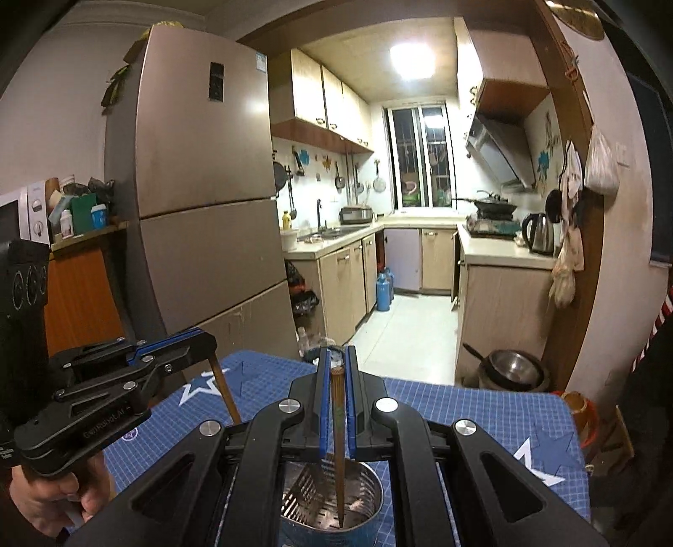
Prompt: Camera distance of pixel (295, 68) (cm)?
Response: 130.2

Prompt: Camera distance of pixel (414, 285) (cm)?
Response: 275.0

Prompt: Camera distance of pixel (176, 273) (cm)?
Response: 64.3

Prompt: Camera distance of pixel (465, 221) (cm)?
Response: 236.2

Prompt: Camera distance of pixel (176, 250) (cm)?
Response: 63.5

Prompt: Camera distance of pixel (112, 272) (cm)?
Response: 76.8

